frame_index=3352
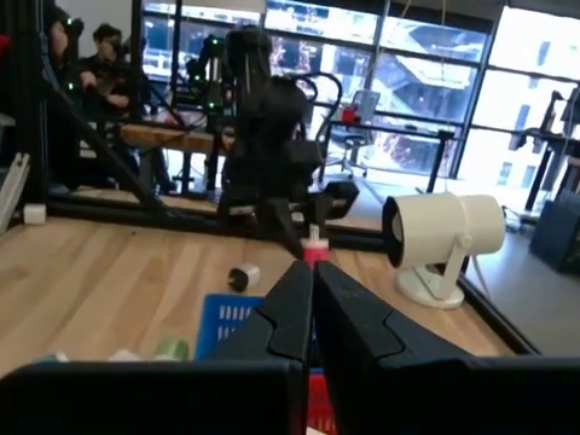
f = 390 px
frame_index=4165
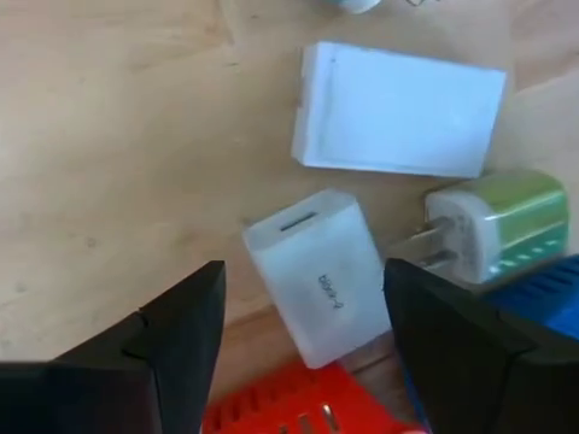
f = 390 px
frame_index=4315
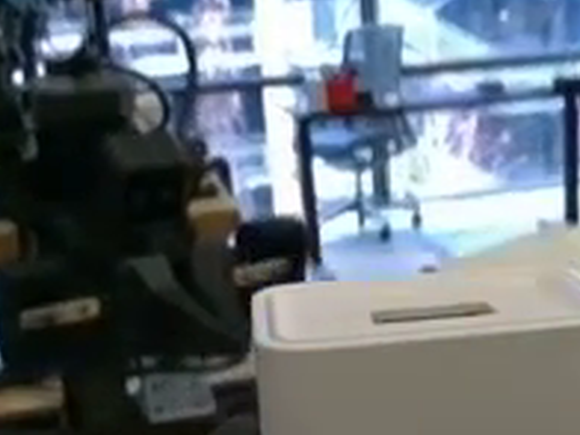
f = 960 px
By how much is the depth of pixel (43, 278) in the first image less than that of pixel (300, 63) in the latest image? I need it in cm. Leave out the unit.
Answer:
387.4
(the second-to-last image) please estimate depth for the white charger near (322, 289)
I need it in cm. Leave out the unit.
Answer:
12.4
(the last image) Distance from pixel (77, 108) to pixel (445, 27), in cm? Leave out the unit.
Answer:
402.3
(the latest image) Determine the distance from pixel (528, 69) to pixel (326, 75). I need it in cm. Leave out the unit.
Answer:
95.6
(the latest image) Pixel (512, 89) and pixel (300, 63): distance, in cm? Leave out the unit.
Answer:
97.1
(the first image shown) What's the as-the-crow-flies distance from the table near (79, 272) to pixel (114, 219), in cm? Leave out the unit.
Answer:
18.4
